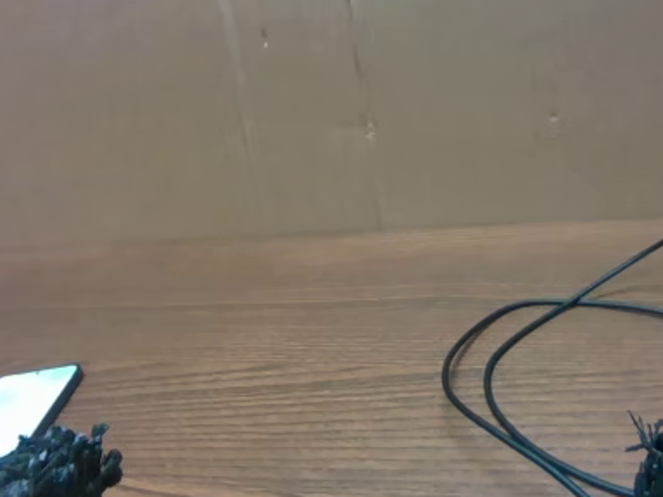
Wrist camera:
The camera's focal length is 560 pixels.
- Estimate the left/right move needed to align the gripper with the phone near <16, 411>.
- 27.1 cm to the left
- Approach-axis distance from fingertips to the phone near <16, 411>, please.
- around 25.7 cm
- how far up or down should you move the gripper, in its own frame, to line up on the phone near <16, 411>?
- 21.0 cm down
